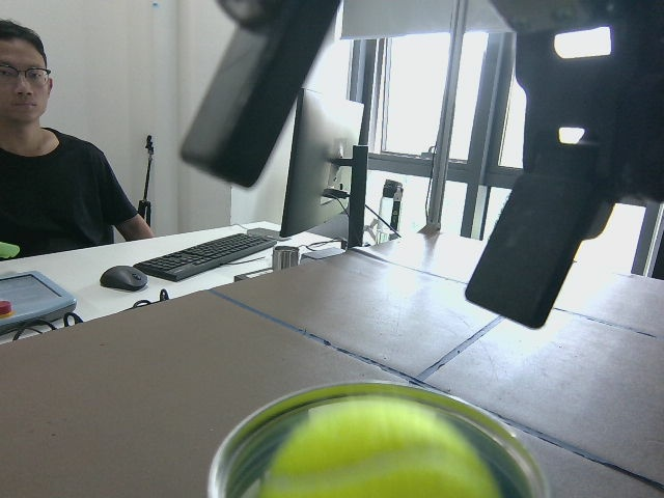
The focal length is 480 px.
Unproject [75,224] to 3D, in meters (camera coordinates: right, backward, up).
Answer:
(-0.746, -1.398, 0.079)

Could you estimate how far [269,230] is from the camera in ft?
5.403

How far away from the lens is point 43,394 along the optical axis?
48.6cm

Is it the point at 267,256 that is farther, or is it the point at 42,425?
the point at 267,256

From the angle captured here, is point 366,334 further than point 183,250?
No

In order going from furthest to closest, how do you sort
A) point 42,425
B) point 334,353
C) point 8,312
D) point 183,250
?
1. point 183,250
2. point 8,312
3. point 334,353
4. point 42,425

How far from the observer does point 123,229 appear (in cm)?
154.0

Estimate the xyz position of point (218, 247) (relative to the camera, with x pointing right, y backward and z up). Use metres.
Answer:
(-0.323, -1.366, 0.013)

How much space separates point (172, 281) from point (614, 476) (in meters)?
0.940

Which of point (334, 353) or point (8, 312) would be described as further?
point (8, 312)

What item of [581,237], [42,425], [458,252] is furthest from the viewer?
[458,252]

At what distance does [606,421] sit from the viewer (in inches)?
20.18

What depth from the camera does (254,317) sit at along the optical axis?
0.711 m

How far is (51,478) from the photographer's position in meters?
0.379

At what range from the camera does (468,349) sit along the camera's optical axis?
663 mm

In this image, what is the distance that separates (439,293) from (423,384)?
0.340 meters

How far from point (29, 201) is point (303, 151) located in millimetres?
826

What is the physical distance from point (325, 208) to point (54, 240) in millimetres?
788

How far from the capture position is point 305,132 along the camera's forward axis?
1.015m

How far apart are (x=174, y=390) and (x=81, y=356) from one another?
141 millimetres

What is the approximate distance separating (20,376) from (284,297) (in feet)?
1.270

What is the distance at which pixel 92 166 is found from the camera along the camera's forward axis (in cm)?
143.3

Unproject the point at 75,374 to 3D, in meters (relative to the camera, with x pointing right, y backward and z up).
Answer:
(-0.282, -0.528, -0.134)
